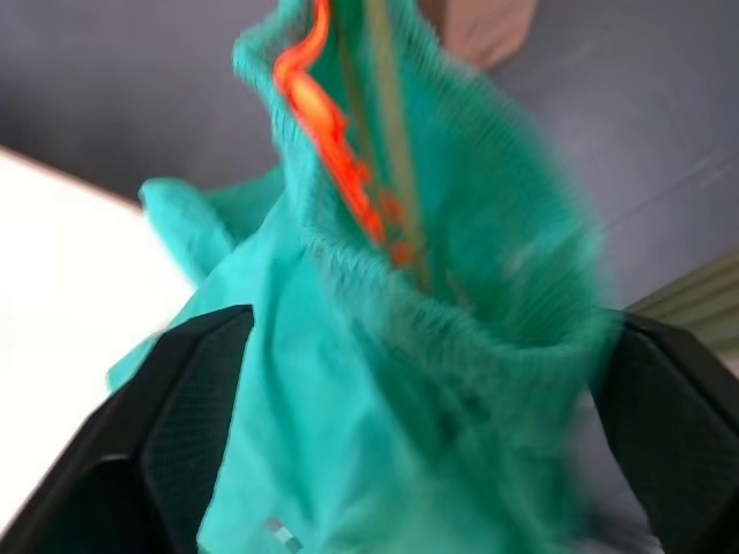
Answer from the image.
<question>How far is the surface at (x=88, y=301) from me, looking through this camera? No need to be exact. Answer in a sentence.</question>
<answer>It's 350 millimeters away.</answer>
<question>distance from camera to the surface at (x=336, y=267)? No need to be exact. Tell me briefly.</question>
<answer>Around 94 millimeters.</answer>
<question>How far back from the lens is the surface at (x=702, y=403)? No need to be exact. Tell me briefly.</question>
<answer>67 millimeters or so.</answer>
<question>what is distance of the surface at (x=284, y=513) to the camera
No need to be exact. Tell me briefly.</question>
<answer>Around 212 millimeters.</answer>
